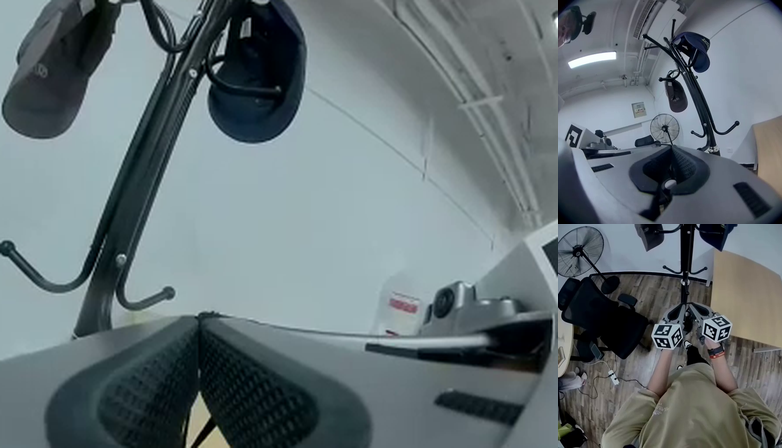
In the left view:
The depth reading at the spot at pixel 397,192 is 2.10 metres.
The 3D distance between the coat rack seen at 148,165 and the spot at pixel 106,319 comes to 0.19 metres.
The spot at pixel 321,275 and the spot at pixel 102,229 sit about 1.51 metres from each other.
